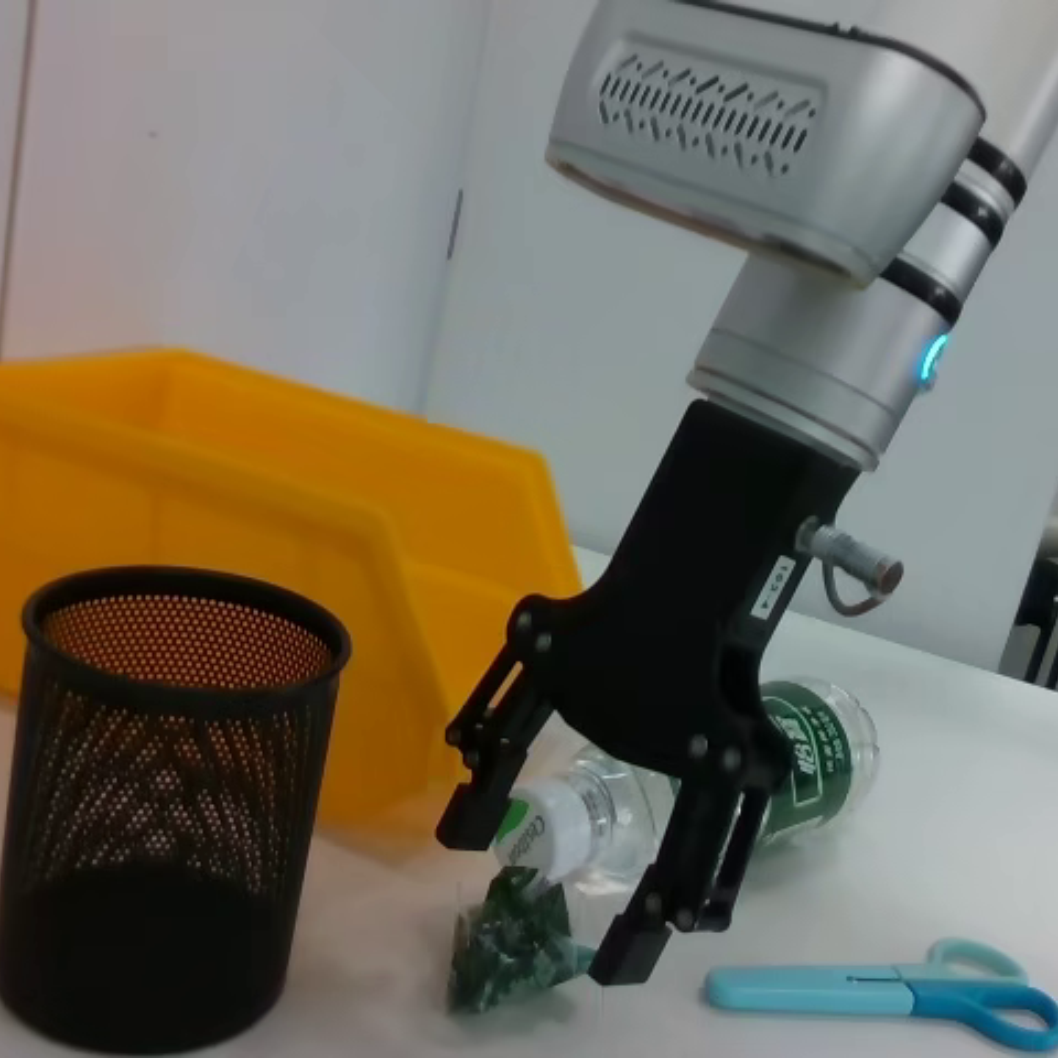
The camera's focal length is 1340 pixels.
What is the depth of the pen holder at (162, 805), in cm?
33.1
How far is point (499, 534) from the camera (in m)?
0.554
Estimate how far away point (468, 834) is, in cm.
39.5
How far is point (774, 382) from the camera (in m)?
0.326
